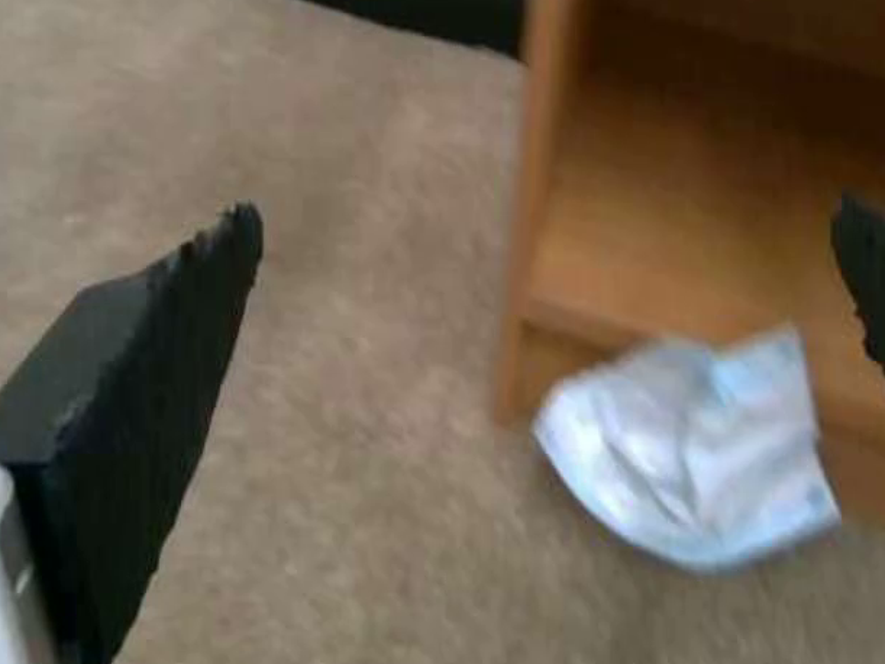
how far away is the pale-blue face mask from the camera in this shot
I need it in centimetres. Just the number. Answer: 34.6
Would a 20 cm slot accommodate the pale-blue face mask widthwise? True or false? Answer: True.
